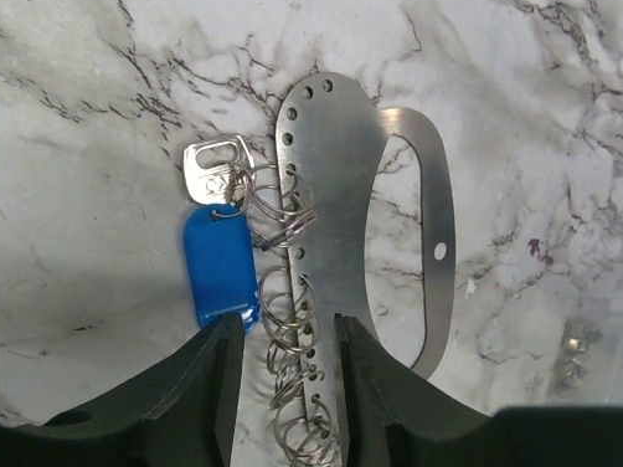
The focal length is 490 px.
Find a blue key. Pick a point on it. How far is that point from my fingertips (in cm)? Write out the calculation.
Where the fingertips would meet: at (287, 327), depth ≈ 14.9 cm
Blue key: at (219, 244), depth ≈ 16.0 cm
Forward = object depth - fingertip depth = 16.0 - 14.9 = 1.1 cm
Right of the fingertips ≈ -2.3 cm
Down from the fingertips ≈ -2.6 cm
Distance = √(forward² + right² + down²) = √(1.1² + (-2.3)² + (-2.6)²) = 3.6 cm
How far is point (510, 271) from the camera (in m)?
0.24
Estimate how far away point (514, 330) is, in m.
0.25
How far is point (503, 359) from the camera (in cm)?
25.4
